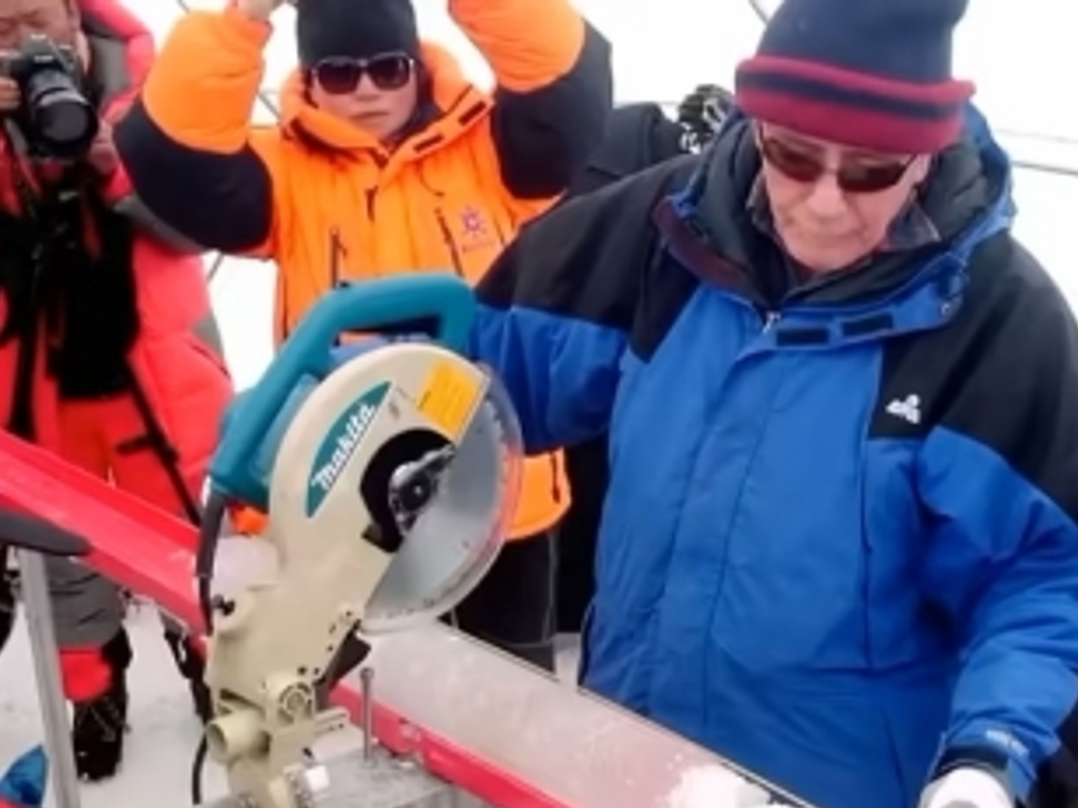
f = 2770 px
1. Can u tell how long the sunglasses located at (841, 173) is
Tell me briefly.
0.5 feet, roughly.
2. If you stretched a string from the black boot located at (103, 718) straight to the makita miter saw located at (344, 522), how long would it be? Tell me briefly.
Straight line: 7.0 feet.
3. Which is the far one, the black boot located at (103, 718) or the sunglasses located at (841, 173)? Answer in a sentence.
That would be the black boot.
